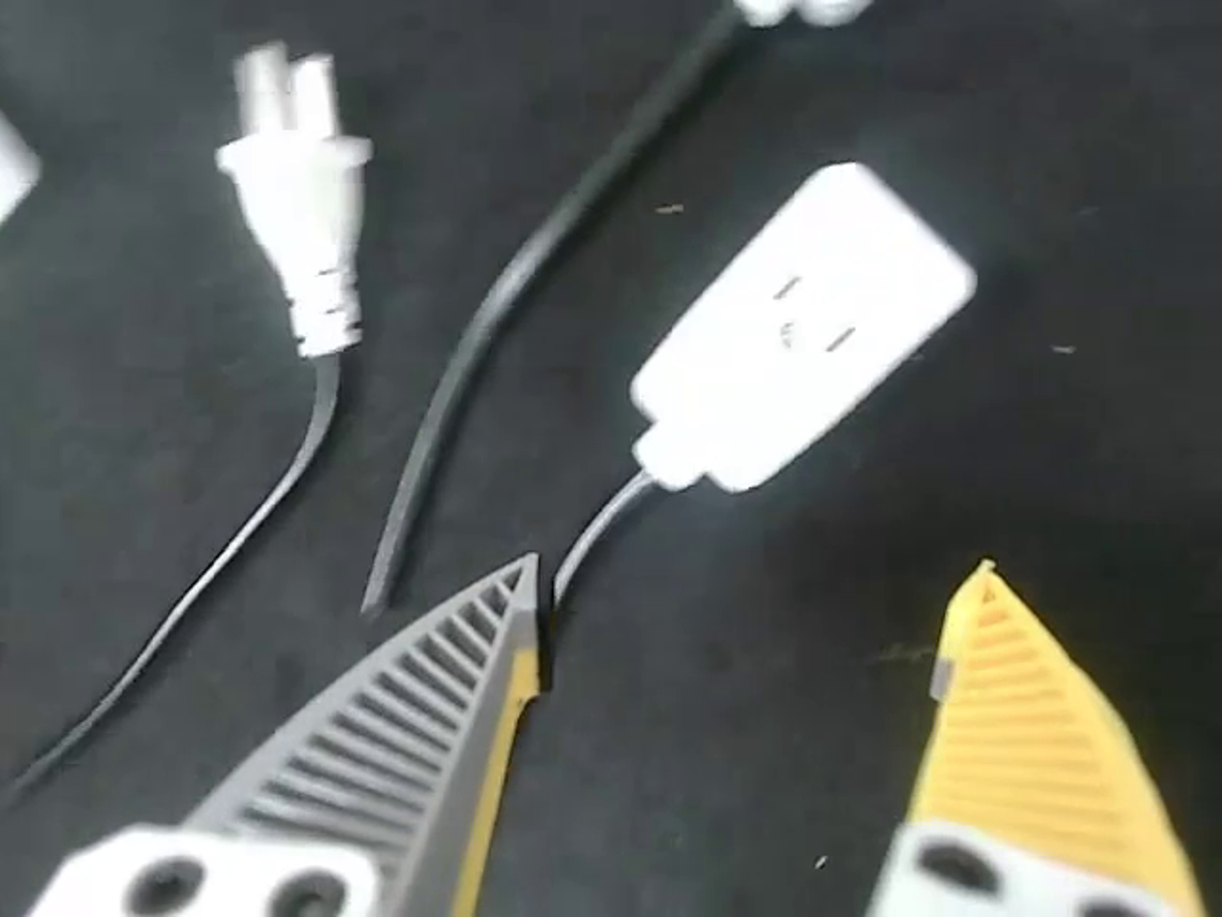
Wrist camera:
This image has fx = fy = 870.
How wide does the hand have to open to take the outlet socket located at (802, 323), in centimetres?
approximately 3.1 cm
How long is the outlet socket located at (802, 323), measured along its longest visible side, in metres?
approximately 0.064 m
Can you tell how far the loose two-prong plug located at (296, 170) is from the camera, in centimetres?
approximately 15.9 cm
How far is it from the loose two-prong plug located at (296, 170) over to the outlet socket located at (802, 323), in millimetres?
approximately 95 mm
